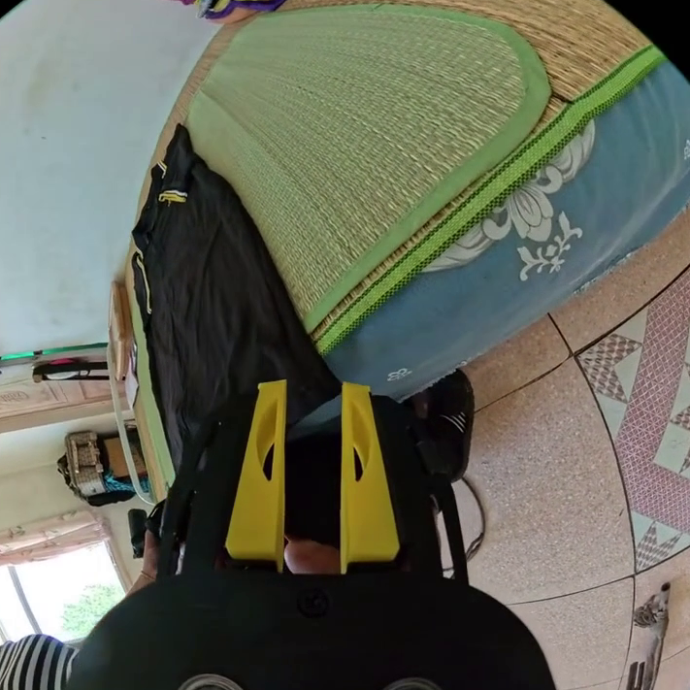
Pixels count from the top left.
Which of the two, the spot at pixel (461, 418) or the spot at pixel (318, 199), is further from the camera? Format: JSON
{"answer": "spot at pixel (461, 418)"}
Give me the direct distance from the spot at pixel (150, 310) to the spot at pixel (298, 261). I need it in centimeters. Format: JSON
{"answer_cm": 60.2}
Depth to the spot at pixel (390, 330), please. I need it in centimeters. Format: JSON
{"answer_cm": 17.9}
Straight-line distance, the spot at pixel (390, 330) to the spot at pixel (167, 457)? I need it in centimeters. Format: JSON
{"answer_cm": 74.4}
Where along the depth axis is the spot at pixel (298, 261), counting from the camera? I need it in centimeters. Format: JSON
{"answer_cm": 20.1}
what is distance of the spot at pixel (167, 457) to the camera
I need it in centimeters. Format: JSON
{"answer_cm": 60.6}
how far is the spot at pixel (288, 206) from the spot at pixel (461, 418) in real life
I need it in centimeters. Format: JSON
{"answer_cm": 53.3}
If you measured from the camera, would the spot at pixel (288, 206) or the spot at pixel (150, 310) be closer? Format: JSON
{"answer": "spot at pixel (288, 206)"}
